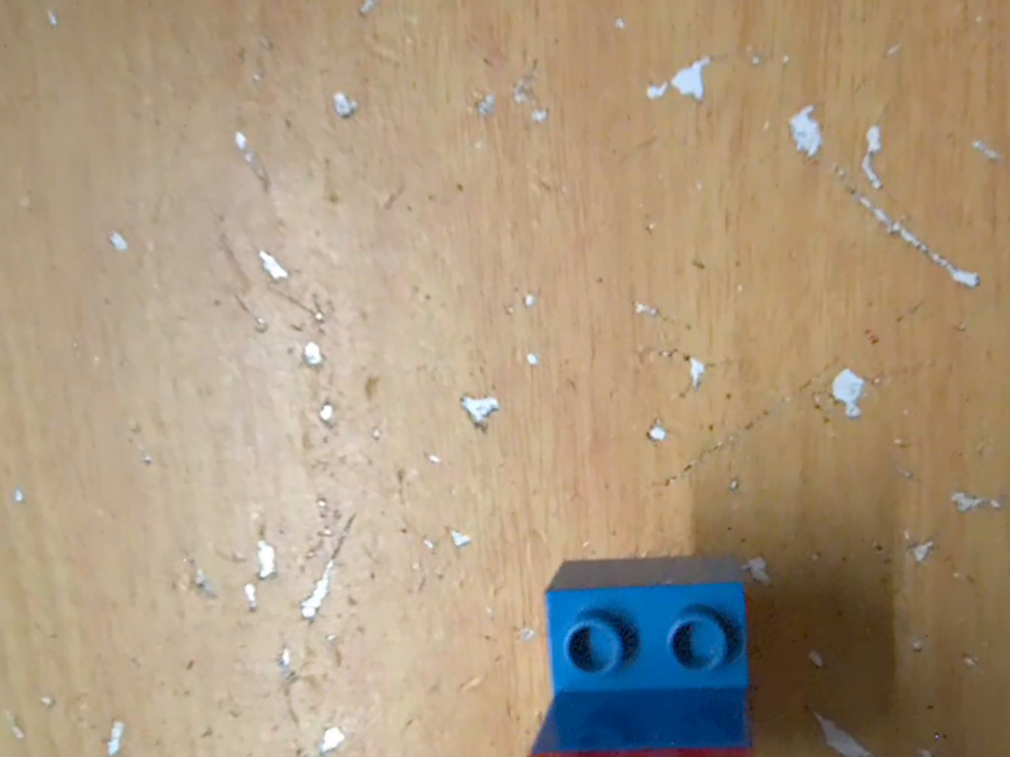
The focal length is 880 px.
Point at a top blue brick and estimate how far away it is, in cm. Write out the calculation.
Position in the image: (647, 619)
Edge pixels: (549, 626), (746, 622)
Size in the image = √((746 - 549)² + (626 - 622)²) = 197 px
True size ≈ 3.0 cm
Distance = focal length · true size / size in the image = 880 · 3.0 / 197 = 13.4 cm
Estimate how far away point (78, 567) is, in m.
0.203
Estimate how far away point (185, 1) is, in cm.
17.8
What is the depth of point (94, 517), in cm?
20.1
